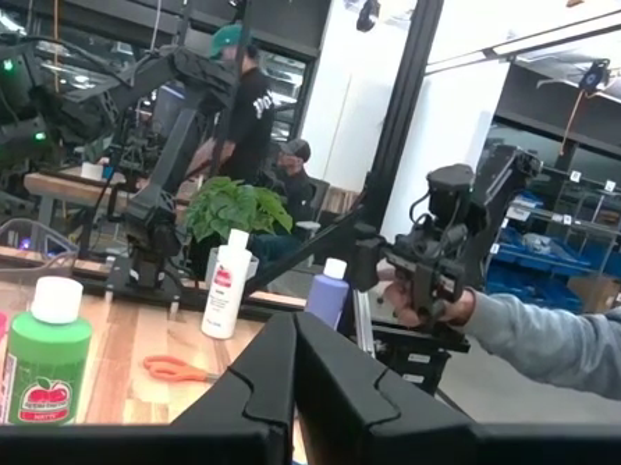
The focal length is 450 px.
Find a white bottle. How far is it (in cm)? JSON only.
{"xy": [233, 256], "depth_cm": 65.6}
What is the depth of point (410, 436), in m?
0.049
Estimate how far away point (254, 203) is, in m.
0.829
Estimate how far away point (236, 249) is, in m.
0.659
